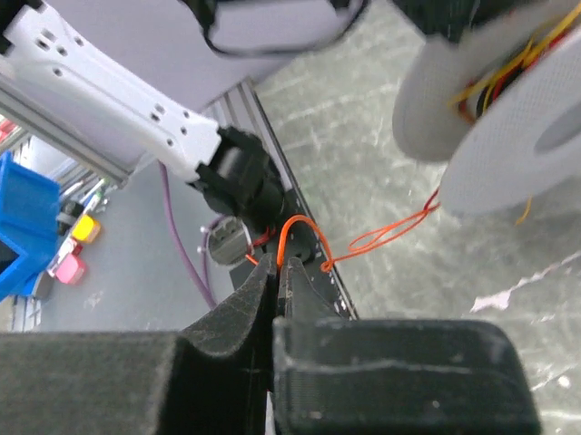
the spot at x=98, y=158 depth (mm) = 711
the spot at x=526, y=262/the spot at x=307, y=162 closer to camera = spot at x=526, y=262
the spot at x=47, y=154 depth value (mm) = 956
